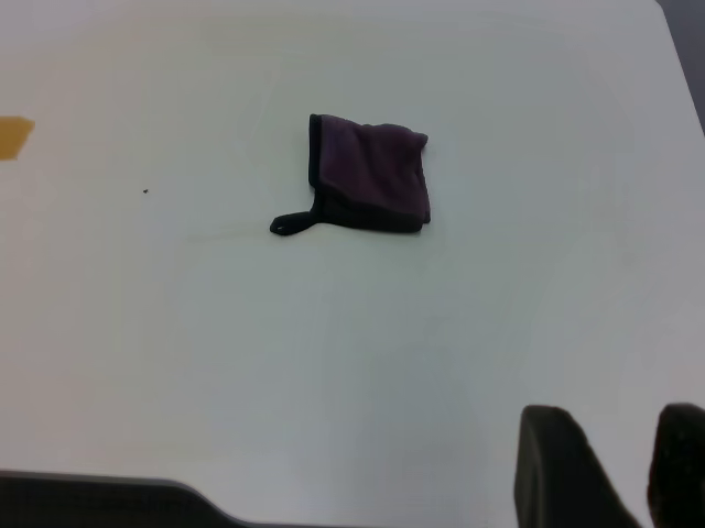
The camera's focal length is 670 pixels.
Question: How far does the point at x=607, y=23 lie from the point of view of this shot?
Answer: 746 mm

Question: How far does the point at x=505, y=80 lie from the point of view of this shot?
Answer: 687 mm

Question: How far does the point at x=568, y=266 lie from the point of view of this shot?
Answer: 570 mm

Question: How far does the point at x=194, y=43 lie from the point of view of this shot?
Answer: 687 mm

Question: How far does the point at x=332, y=260 lie from the point of view of this shot?
Answer: 559 mm

Question: How far does the point at x=74, y=436 lie from the point of view of this shot?
Answer: 468 mm

Question: Depth of the point at x=571, y=510 from the viewer?
Answer: 89 mm

Question: Let me check the distance from the point at x=571, y=510 to the point at x=505, y=80.
Answer: 652 mm

